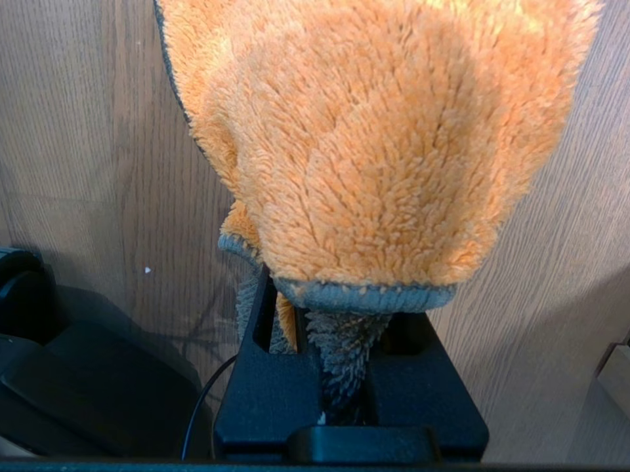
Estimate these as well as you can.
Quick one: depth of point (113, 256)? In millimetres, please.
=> 477
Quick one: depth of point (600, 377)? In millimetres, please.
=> 529
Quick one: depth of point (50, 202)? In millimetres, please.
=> 450
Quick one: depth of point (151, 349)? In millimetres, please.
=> 531
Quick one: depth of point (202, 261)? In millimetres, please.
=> 475
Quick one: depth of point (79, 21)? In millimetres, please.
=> 371
